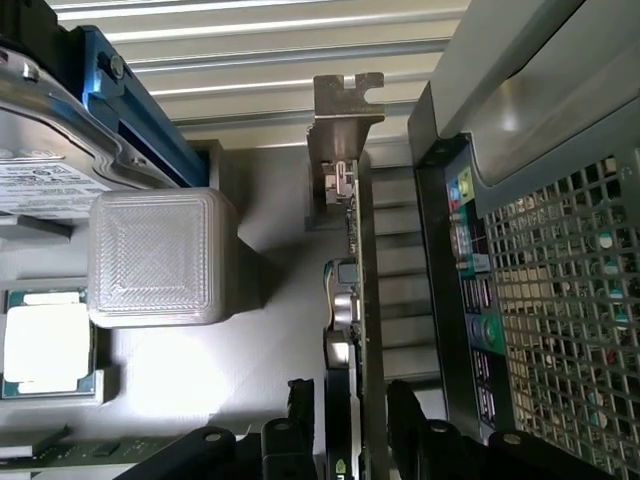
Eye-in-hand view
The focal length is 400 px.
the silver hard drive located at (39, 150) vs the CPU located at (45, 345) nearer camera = silver hard drive
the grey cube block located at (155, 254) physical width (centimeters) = 3
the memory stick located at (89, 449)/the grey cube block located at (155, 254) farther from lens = memory stick
